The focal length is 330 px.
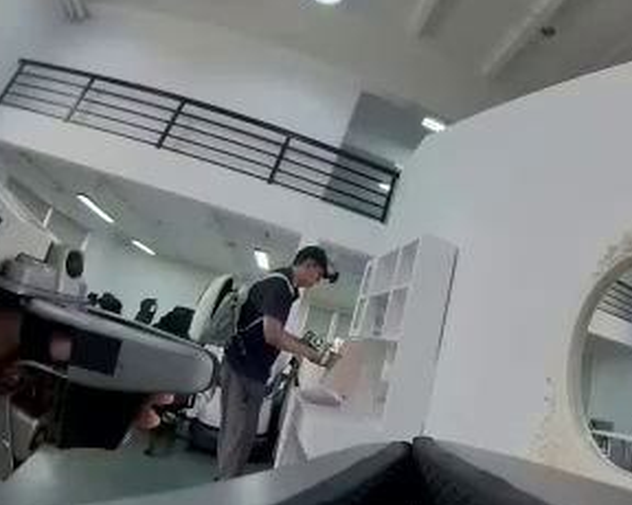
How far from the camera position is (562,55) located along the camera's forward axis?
3613 millimetres

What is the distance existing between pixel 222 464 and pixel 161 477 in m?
0.446

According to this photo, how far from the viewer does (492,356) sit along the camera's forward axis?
126.1cm

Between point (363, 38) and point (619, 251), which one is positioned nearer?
point (619, 251)

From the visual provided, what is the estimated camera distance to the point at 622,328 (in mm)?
679

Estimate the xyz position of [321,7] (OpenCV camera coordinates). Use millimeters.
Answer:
(-99, -3679, 4524)

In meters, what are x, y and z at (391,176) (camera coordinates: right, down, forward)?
(0.927, -0.972, 4.096)

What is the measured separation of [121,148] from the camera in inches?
155.08

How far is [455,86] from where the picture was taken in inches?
184.42

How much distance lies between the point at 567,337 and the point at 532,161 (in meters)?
0.968

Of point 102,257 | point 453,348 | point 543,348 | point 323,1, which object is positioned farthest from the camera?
point 102,257

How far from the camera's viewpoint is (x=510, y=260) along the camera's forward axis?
1.337 m

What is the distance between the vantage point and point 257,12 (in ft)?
15.000

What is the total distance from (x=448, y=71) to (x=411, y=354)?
15.861 ft

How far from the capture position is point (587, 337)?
0.787 meters

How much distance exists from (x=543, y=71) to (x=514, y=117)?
12.267 feet

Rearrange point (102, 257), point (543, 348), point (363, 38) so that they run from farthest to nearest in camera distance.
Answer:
point (102, 257) → point (363, 38) → point (543, 348)

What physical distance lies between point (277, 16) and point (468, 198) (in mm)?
4412

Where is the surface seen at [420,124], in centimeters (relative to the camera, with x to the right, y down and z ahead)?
(154.7, -204.3, 486.3)

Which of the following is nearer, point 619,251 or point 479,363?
point 619,251

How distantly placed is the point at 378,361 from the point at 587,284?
5.174 ft

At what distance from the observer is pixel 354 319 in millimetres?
2690

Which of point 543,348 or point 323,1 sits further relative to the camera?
point 323,1
